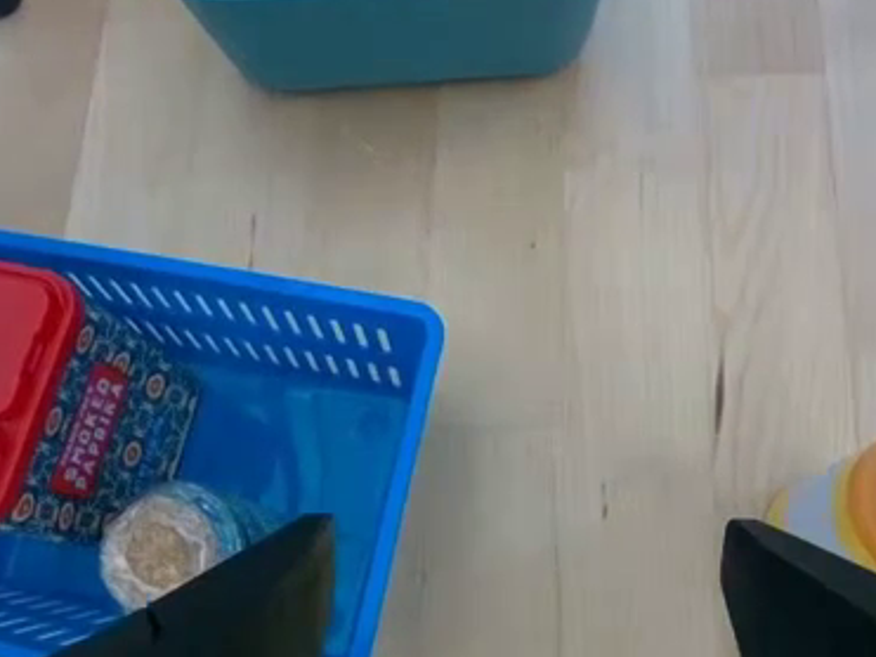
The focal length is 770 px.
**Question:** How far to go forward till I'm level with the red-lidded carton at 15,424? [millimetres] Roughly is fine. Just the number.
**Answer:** 73

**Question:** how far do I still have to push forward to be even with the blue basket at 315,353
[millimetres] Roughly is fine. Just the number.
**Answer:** 136

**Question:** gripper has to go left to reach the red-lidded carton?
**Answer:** Yep.

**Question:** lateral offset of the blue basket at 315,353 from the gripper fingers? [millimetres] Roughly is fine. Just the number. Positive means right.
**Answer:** -55

